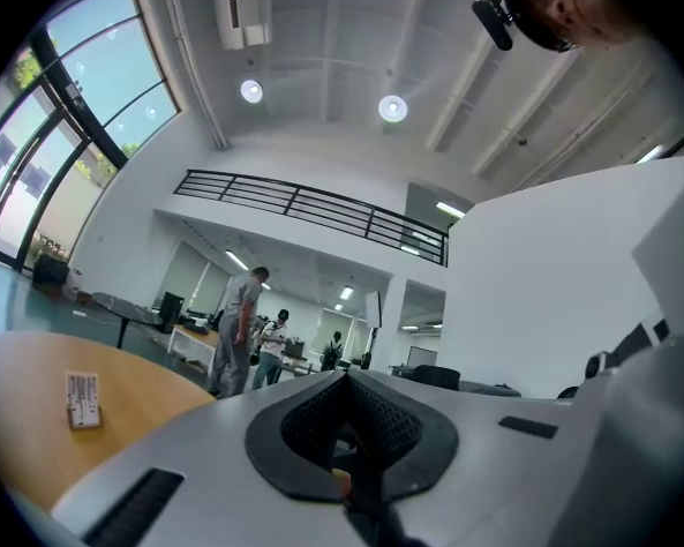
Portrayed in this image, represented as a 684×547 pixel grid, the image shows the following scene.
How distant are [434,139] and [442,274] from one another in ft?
10.68

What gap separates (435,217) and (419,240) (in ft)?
6.54

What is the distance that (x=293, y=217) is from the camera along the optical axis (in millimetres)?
2497

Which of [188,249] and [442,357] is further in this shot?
[188,249]

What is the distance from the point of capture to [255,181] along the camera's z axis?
2.89 metres

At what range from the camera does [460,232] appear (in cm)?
240.9

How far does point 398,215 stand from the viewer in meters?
2.84

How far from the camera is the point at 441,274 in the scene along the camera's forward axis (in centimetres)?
244.8

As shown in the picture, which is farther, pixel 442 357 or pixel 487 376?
pixel 442 357

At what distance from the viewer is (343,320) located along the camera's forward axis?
254.77 inches

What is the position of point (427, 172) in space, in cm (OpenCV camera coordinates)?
(180.9, -219.8, 331.2)

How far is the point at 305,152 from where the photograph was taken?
10.657 feet

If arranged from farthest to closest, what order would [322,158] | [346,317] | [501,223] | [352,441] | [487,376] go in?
[346,317] > [322,158] > [501,223] > [487,376] > [352,441]

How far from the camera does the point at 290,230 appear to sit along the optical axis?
242.7cm

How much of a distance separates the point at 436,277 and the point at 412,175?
2199mm

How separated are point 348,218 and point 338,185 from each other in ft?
2.58

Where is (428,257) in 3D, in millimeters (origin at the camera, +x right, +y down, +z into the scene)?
(1467, -282, 2802)

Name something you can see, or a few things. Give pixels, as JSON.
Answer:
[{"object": "card holder", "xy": [83, 399]}, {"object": "tabletop", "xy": [23, 448]}]
